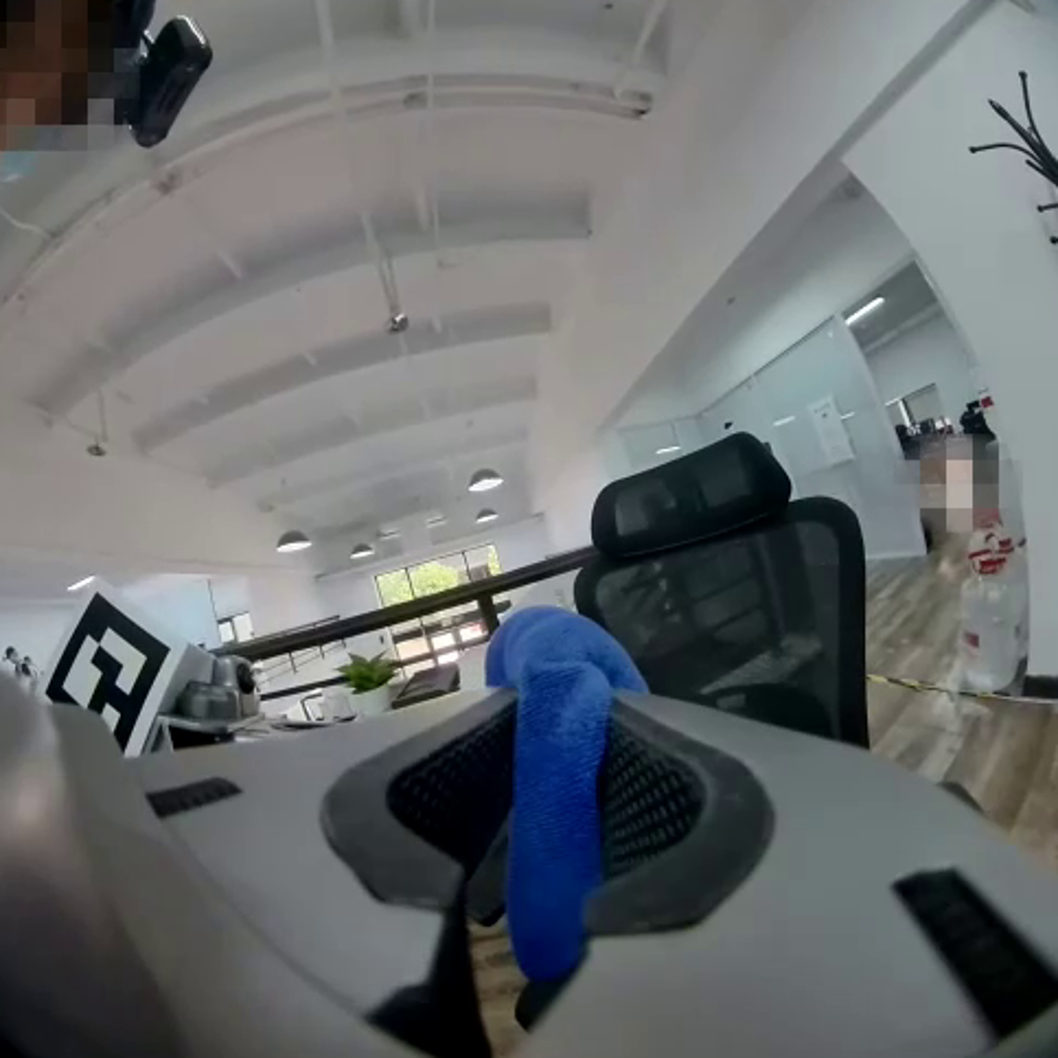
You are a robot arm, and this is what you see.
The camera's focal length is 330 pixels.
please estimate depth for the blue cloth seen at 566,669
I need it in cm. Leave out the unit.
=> 8.9
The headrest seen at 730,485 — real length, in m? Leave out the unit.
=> 0.344
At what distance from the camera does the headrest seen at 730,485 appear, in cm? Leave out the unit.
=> 52.5
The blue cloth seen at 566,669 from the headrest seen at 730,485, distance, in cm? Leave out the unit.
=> 53.9
